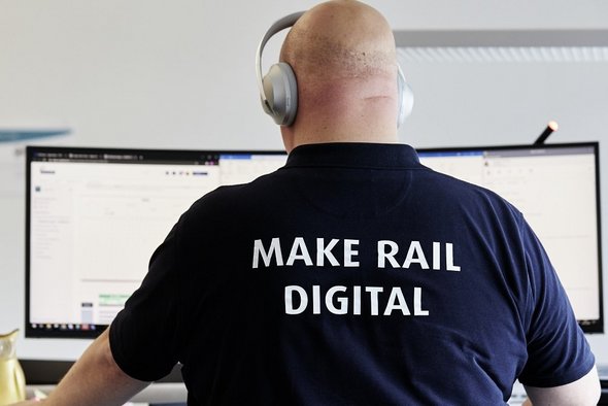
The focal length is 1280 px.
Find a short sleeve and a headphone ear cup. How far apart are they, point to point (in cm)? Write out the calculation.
Short sleeve: at (550, 326), depth ≈ 168.0 cm
Headphone ear cup: at (280, 94), depth ≈ 172.4 cm
Offset in the image plane ≈ 47.1 cm
Depth offset = 172.4 - 168.0 = 4.4 cm
Straight-line distance = √(offset in the image plane² + depth offset²) = √(47.1² + 4.4²) = 47.3 cm
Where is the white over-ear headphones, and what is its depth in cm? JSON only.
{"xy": [286, 83], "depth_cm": 173.1}
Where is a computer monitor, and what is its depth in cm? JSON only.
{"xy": [109, 225], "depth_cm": 254.8}
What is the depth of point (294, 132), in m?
1.753
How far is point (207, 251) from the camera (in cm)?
162.7
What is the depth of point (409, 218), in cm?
161.2
